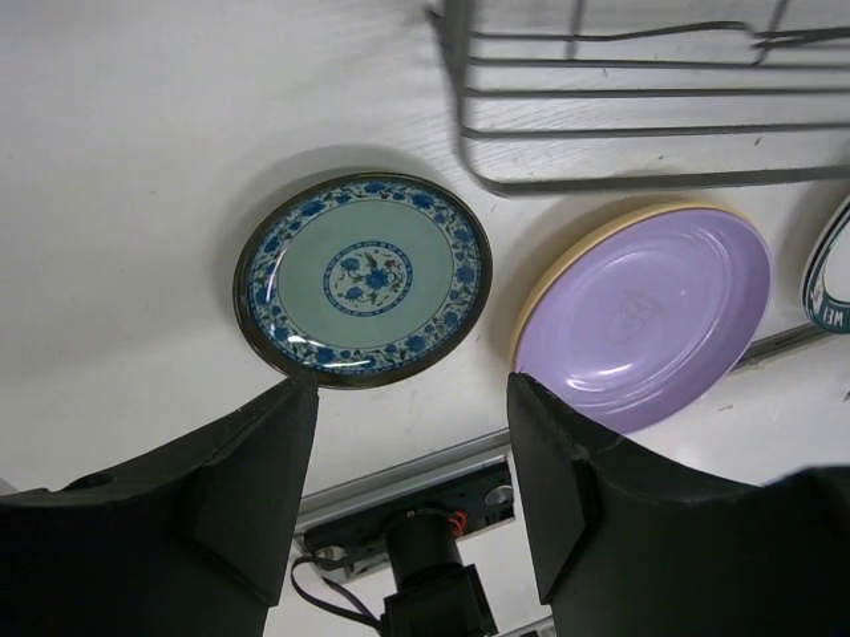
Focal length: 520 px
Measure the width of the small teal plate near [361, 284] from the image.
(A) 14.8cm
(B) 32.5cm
A
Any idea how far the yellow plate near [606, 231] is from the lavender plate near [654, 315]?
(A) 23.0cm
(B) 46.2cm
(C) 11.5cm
C
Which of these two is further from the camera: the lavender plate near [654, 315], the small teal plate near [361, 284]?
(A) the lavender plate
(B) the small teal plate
A
